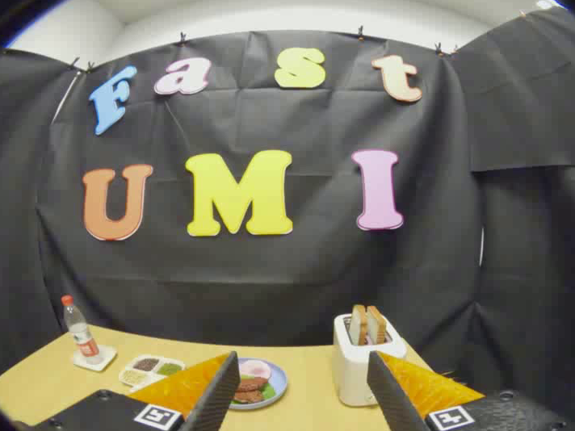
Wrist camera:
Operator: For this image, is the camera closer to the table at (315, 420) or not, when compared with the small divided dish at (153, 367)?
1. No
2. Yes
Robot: 2
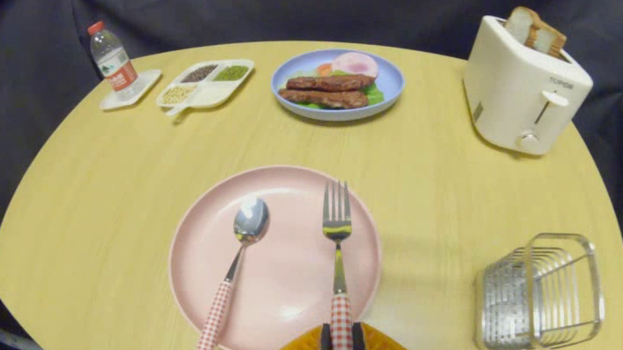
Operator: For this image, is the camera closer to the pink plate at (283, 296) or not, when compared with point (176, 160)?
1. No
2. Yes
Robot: 2
